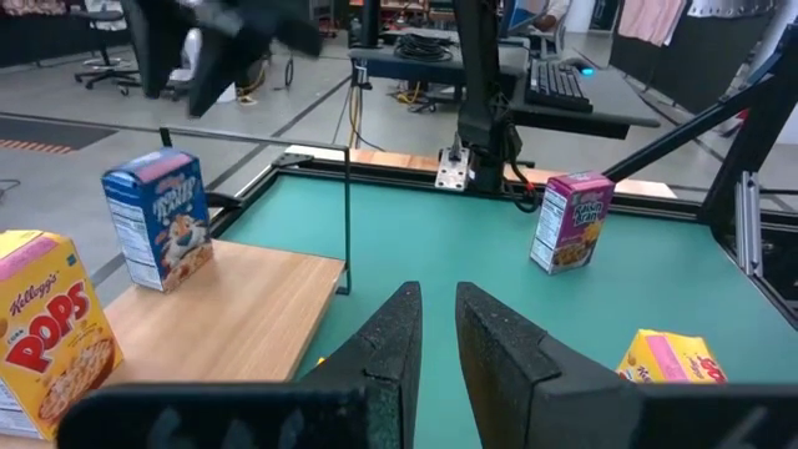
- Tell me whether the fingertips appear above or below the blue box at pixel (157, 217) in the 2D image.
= below
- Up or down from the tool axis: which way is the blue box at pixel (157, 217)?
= down
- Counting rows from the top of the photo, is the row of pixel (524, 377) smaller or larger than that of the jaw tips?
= larger
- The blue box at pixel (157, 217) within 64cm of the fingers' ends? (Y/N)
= Y
